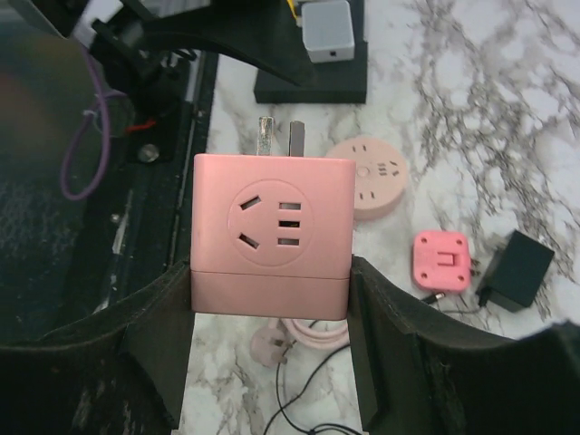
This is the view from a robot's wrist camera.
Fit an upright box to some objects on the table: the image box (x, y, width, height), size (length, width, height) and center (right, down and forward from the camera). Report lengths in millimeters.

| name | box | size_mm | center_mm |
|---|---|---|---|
| black box | [477, 230, 78, 82] | [80, 49, 32] | [226, 60, 360] |

